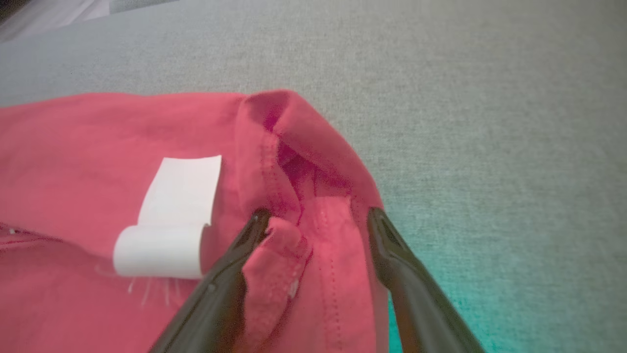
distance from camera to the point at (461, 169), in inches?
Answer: 4.5
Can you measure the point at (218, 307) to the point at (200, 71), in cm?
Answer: 16.3
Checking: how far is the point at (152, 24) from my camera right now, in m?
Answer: 0.223
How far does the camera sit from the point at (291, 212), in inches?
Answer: 3.9
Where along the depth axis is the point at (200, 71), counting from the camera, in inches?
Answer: 6.5
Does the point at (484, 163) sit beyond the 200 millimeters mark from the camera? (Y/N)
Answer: N
